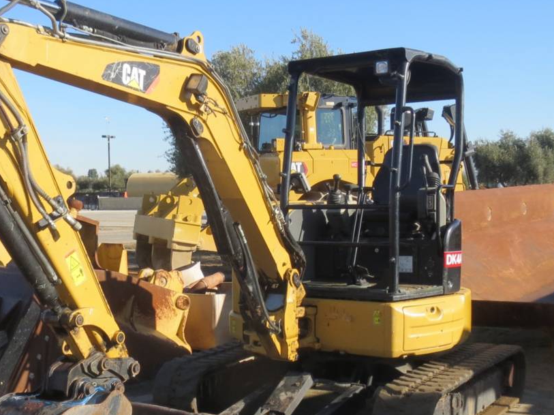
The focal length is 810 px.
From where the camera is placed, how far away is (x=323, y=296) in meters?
5.50

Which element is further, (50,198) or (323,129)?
(323,129)

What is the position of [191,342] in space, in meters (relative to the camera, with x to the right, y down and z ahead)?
(-0.89, 1.41, 8.36)

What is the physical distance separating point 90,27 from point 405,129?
241 centimetres

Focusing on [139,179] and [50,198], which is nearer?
[50,198]

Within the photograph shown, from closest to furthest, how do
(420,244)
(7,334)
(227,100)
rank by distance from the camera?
(227,100), (420,244), (7,334)

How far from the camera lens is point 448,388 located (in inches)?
202

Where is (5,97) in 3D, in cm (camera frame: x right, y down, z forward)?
(-128, -52, 382)

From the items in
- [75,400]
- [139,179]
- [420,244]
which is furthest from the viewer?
[139,179]

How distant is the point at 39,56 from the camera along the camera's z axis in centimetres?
385

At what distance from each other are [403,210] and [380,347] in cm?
126

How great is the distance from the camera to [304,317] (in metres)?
5.53

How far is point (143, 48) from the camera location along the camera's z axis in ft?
14.1

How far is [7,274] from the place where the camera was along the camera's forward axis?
7507 millimetres

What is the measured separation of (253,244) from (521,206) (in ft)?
15.3

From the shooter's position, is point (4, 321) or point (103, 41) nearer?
point (103, 41)

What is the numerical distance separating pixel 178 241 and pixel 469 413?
273 inches

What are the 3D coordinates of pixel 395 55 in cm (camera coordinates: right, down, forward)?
(79, -101, 551)

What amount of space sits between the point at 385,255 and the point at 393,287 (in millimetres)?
890

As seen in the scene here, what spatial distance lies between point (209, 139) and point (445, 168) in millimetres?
5608

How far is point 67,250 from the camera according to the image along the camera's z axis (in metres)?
4.11

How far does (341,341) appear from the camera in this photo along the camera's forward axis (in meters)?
5.41

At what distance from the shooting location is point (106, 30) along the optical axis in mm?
4219
